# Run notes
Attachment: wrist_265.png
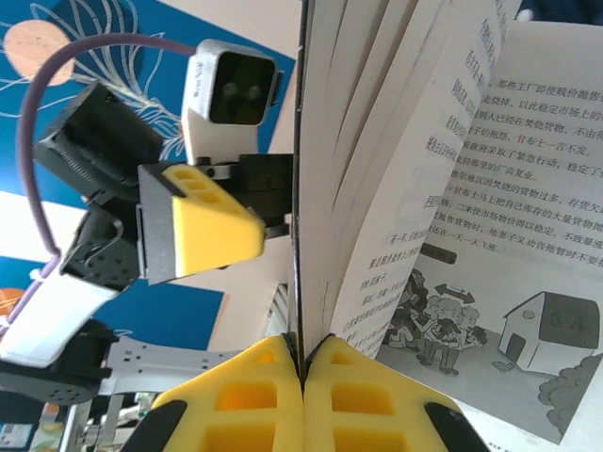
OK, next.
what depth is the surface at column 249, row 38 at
28.2 inches
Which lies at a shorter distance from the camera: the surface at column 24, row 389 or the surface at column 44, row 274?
the surface at column 44, row 274
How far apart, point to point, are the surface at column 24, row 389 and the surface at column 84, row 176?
11.9 inches
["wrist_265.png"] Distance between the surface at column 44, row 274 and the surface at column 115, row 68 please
18.7 inches
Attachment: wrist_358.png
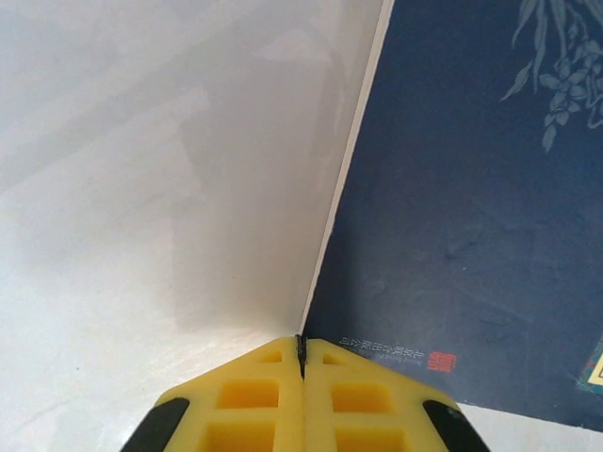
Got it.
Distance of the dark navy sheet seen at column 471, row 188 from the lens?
3.5 inches
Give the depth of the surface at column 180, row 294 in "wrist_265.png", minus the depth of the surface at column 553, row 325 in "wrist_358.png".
28.7 inches
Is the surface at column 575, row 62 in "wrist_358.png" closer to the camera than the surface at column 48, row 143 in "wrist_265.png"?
yep
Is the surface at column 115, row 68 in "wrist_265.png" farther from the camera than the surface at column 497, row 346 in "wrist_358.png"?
yep
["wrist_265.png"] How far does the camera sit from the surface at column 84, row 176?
10.2 inches
